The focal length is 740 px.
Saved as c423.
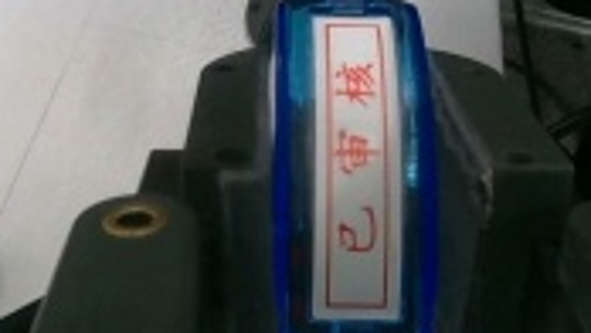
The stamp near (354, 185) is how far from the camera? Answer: 10.2 centimeters
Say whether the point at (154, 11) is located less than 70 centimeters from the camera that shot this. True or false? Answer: true
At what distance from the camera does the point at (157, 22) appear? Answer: 34.8 centimeters
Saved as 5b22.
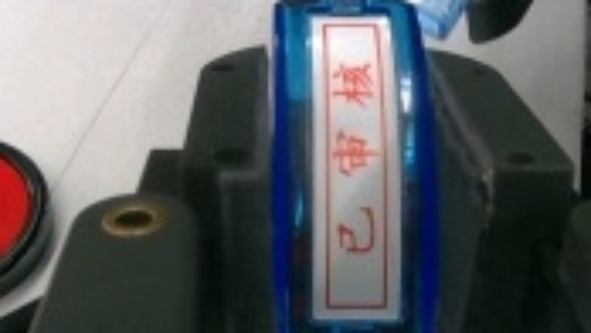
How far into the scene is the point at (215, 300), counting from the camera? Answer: 9.1 centimeters
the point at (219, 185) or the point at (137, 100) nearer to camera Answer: the point at (219, 185)
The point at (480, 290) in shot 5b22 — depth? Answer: 9.1 centimeters
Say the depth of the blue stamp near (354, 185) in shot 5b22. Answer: 10.2 centimeters
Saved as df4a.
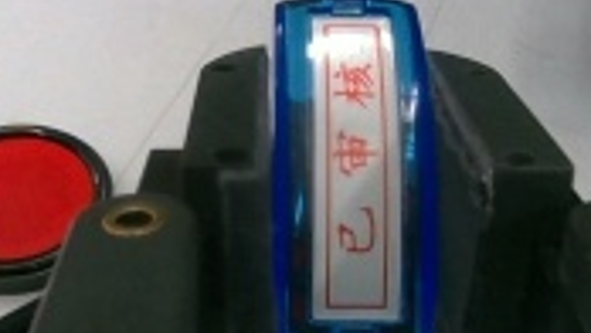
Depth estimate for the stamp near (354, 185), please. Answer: 10.2 centimeters
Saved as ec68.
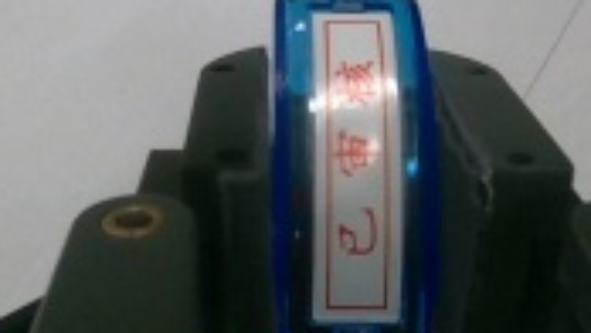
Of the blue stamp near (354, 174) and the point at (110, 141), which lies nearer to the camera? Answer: the blue stamp near (354, 174)
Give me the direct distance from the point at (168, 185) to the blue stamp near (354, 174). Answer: 2.5 centimeters
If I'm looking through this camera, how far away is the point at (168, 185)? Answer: 9.4 centimeters
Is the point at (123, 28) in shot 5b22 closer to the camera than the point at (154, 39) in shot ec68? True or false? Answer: false
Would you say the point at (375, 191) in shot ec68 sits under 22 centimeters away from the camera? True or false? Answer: true
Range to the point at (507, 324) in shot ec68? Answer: 9.2 centimeters
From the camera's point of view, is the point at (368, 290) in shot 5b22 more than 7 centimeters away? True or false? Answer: true
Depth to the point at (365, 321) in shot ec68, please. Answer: 10.2 centimeters
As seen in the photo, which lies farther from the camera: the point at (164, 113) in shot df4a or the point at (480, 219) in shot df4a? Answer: the point at (164, 113) in shot df4a
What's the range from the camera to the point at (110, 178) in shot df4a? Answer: 27.8 centimeters
